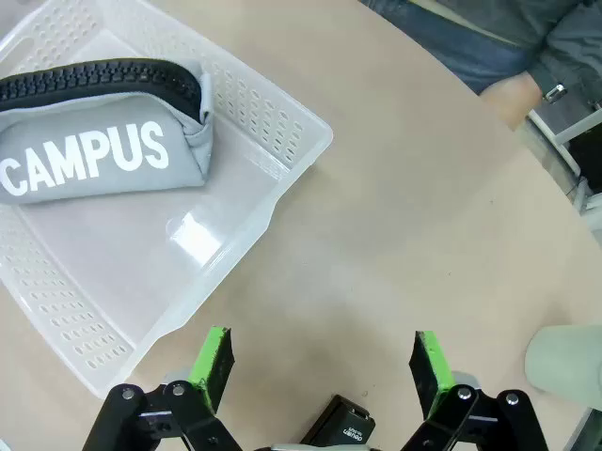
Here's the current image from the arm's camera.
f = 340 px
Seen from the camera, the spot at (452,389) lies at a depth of 93 mm.
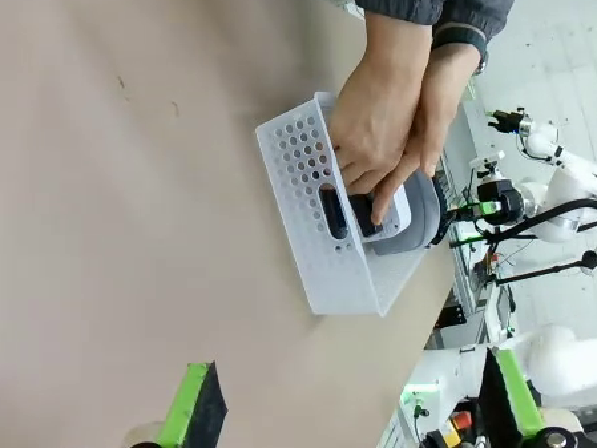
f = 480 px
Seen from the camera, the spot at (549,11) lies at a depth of 2598 mm.
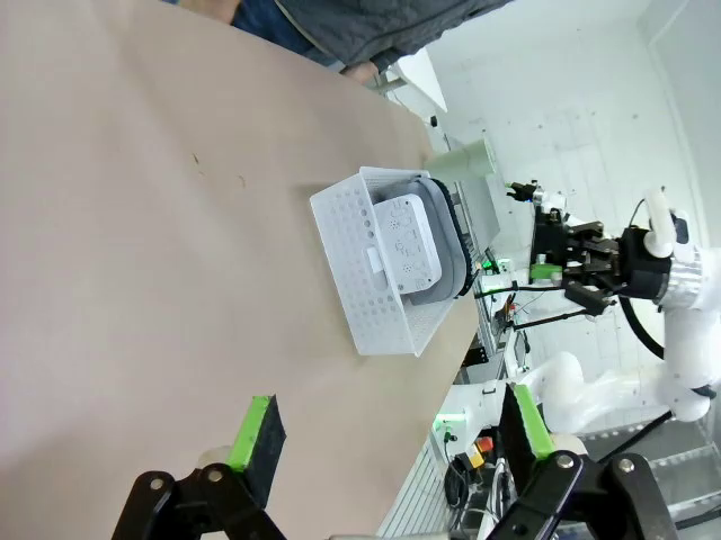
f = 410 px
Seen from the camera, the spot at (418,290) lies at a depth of 578 mm.
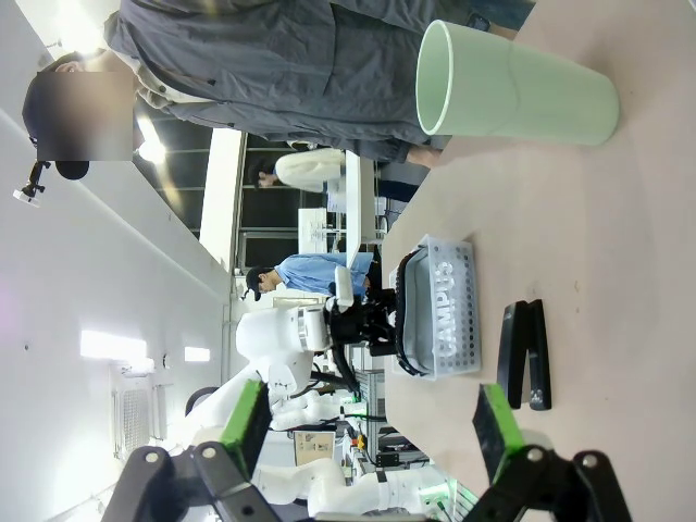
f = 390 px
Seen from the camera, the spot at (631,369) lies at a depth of 244 mm.
